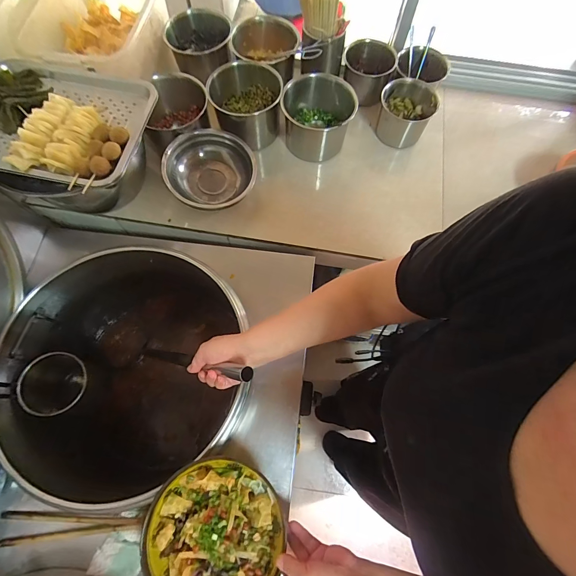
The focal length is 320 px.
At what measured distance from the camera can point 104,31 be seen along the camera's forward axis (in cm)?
79.7

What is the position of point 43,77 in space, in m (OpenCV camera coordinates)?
(-0.507, -0.436, 0.665)

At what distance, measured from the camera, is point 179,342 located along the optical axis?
0.92 metres

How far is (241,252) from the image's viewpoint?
0.72 metres

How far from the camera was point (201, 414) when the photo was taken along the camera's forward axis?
830mm

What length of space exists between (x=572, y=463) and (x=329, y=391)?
128.8 cm

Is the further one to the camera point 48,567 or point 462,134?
point 462,134

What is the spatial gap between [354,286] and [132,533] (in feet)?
1.80

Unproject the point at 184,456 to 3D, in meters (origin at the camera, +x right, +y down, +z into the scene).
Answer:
(-0.256, 0.414, 0.791)

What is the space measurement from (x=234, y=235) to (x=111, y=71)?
425 millimetres

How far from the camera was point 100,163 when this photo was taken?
1.855 ft

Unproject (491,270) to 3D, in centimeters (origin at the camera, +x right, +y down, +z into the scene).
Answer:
(15.1, -1.3, 23.8)

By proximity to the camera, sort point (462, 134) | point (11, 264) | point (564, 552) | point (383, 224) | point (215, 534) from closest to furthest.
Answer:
point (564, 552) → point (215, 534) → point (11, 264) → point (383, 224) → point (462, 134)

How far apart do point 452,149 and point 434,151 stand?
0.05 m

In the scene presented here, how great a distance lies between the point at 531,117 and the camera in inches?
36.76

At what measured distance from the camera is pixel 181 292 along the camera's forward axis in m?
0.89

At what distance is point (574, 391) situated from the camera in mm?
194

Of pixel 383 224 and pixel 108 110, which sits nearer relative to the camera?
pixel 108 110

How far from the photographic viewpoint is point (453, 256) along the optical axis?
0.932 feet

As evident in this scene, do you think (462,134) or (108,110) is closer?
(108,110)

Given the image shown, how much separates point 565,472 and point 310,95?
0.89 metres

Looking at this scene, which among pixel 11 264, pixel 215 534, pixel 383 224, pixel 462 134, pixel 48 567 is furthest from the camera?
pixel 462 134

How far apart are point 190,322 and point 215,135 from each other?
0.50 metres
